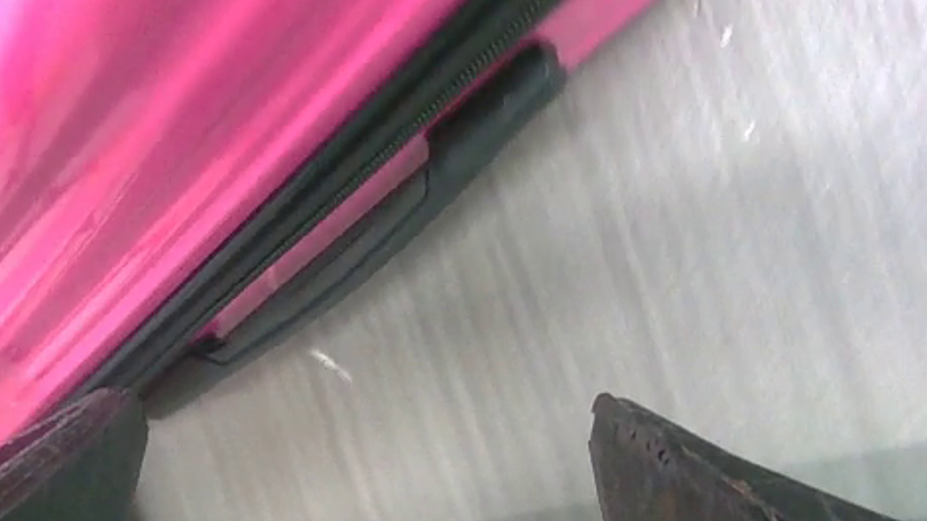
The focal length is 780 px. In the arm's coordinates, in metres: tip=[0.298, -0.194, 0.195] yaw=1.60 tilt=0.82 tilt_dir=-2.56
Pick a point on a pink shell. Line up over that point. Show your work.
Pink shell: pixel (148, 79)
Where the gripper would land: (595, 284)
Error right in the image: about -0.036 m
Error up in the image: about 0.062 m
Image right, in the arm's axes = (cos(yaw), sin(yaw)) = (cos(1.60), sin(1.60)) = (-0.029, 1.000)
Image up, in the arm's axes = (-sin(yaw), cos(yaw)) = (-1.000, -0.029)
Move = error right * image right + error up * image up = -0.036 * (-0.029, 1.000) + 0.062 * (-1.000, -0.029) = (-0.061, -0.038) m
New position = tip + move = (0.298, -0.194) + (-0.061, -0.038) = (0.237, -0.232) m
Length of the move = sqrt((-0.061)^2 + (-0.038)^2) = 0.072 m
Lined up before the move (within 0.02 m)? 0.072 >= 0.02, so no
